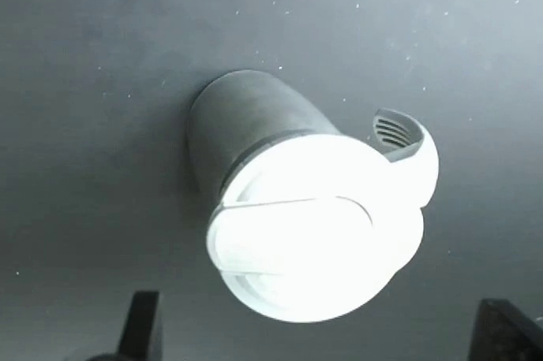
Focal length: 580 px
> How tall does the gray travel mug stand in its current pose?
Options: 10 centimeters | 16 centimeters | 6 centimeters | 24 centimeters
24 centimeters
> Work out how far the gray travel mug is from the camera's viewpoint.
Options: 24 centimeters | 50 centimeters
24 centimeters
